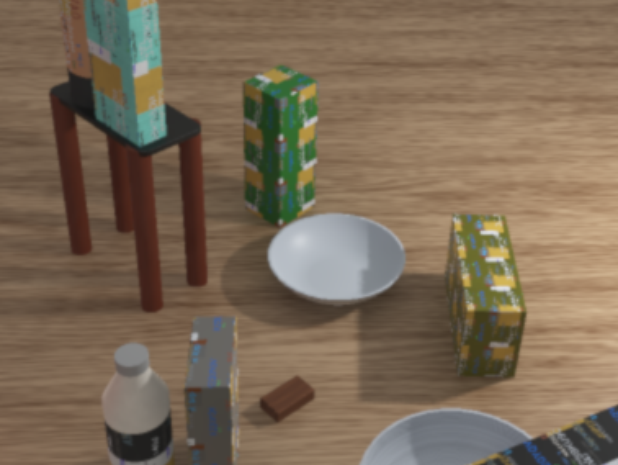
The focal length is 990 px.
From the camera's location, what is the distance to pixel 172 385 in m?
1.126

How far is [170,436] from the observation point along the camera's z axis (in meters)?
0.976

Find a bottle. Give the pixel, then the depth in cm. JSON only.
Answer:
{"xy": [139, 429], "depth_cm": 93.4}

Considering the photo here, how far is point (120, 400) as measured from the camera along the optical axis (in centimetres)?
92.4

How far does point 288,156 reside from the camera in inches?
51.17

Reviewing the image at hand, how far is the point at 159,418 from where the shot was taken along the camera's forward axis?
0.940 metres

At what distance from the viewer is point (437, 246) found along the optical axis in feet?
4.373

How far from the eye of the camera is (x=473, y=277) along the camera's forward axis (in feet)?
3.689

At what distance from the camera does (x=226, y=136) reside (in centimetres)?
154.3

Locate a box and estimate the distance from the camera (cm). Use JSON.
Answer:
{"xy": [125, 53], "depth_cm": 102.5}
